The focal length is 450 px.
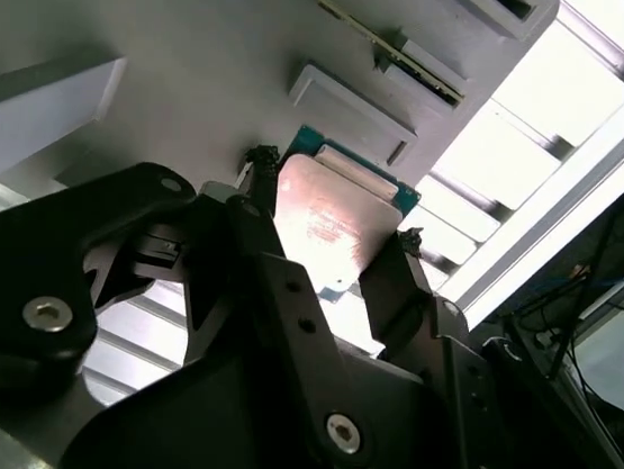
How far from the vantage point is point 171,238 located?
0.101 metres

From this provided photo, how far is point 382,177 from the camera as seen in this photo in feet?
0.465

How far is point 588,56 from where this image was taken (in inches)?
7.65

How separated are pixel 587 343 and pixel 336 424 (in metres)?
1.356

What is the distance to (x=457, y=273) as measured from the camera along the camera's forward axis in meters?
0.250

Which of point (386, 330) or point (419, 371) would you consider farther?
point (386, 330)

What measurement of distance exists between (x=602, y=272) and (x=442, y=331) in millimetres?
1214

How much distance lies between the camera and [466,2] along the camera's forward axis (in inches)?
6.57

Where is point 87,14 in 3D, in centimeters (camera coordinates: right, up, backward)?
(-9.4, 9.2, -18.3)

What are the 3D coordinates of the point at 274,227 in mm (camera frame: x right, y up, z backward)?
(-9, 2, -108)

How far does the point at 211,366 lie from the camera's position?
7.2 cm

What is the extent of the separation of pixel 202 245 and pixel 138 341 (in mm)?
208

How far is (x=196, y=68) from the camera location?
0.193m

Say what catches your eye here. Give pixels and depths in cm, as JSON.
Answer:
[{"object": "grey fixture plate", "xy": [198, 79], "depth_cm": 19.5}, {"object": "cpu", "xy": [332, 218], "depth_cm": 14.4}]

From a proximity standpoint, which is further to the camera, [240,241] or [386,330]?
[386,330]

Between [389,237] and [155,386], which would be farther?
[389,237]

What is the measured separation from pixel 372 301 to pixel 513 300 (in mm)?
1243

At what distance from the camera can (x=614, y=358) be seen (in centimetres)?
120.6
